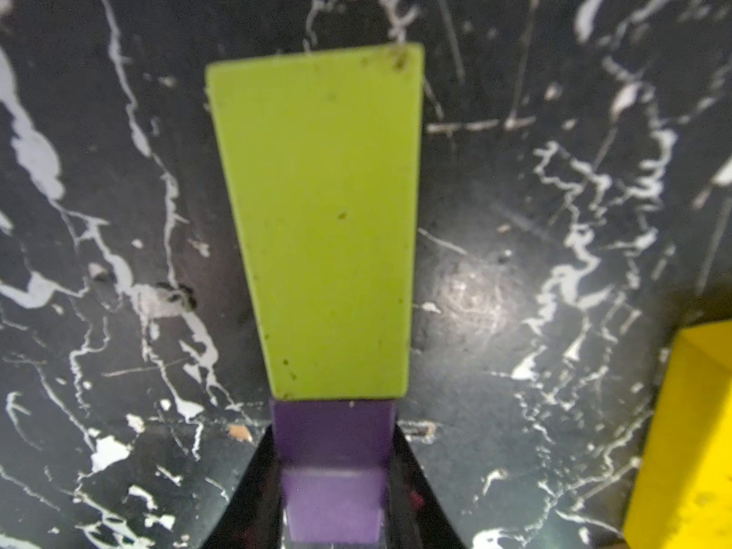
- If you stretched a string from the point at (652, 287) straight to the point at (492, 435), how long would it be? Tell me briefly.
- 5.5 cm
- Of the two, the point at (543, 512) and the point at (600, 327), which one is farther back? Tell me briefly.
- The more distant is the point at (543, 512).
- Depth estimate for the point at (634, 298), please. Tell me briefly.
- Looks like 7.5 cm.
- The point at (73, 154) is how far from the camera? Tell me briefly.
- Somewhere near 5.6 cm.
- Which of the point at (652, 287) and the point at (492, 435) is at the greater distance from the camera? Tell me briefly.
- My answer is the point at (492, 435).
